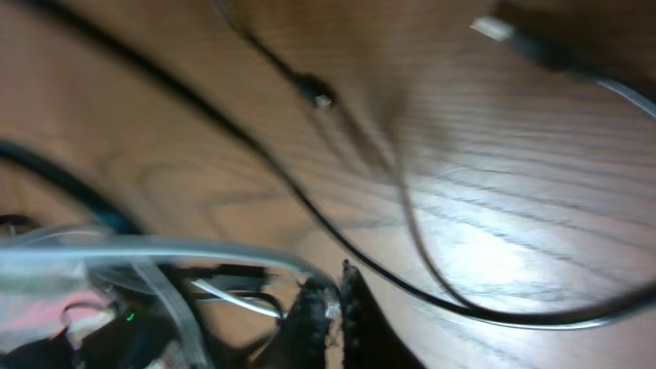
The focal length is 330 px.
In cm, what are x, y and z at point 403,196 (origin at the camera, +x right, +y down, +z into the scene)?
(4.0, 0.7, 17.0)

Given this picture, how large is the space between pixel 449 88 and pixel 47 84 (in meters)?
0.49

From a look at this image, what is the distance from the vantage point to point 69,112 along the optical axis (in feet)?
1.32

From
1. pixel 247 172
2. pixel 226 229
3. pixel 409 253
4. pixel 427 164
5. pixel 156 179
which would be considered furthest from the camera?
pixel 156 179

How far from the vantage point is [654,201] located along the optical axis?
0.11 m

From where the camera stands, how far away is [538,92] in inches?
4.84

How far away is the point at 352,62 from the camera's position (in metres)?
0.16

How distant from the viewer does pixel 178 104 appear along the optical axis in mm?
260

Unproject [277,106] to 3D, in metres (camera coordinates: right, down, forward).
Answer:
(-0.029, -0.046, 0.201)

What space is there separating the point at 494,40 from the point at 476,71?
12 mm

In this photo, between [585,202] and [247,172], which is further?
[247,172]

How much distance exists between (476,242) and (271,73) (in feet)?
0.47

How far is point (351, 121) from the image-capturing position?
17.4 centimetres

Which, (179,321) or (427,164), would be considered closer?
(427,164)

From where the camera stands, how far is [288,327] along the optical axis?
67 millimetres

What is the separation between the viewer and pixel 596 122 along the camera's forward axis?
0.381ft

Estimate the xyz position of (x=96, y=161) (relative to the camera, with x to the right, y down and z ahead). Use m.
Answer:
(-0.276, -0.026, 0.399)

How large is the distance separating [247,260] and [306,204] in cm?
9.1

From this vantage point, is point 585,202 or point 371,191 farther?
point 371,191

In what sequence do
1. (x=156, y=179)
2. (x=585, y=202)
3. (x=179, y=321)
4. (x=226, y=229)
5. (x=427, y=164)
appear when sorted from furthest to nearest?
(x=179, y=321)
(x=156, y=179)
(x=226, y=229)
(x=427, y=164)
(x=585, y=202)

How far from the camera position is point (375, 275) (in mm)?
198

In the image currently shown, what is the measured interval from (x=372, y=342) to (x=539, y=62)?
0.384 ft

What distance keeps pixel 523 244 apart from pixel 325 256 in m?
0.12
